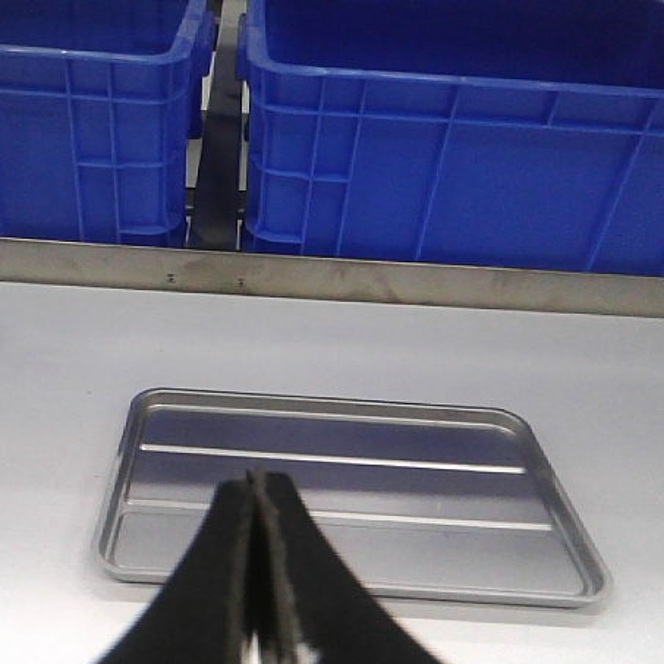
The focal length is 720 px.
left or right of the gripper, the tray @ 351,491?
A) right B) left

A

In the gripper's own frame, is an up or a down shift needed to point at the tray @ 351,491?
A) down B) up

A

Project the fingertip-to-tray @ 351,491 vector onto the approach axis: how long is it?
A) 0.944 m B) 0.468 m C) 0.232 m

C

